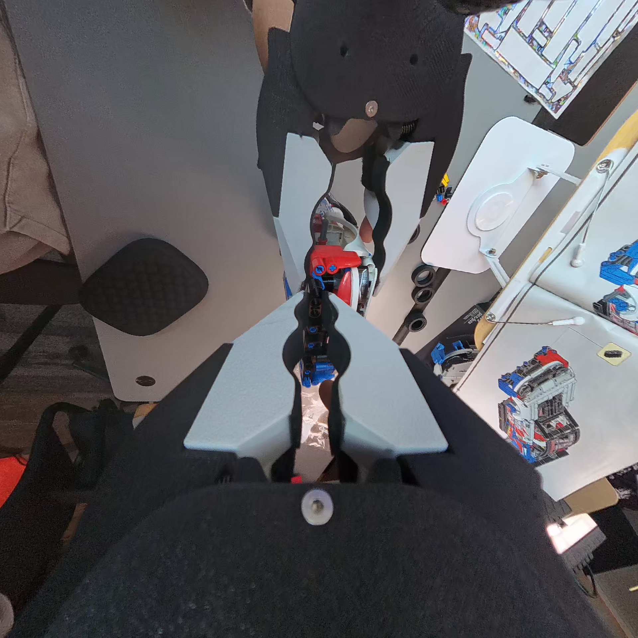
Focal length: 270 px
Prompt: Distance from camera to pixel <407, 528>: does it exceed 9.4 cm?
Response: Nope.

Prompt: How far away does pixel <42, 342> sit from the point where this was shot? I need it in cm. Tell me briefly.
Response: Pixel <42, 342> appears at a camera distance of 128.2 cm.

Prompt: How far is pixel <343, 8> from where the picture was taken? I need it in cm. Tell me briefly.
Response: The estimated depth of pixel <343, 8> from the camera is 10.0 cm.

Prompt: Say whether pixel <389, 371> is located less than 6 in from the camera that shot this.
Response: Yep.

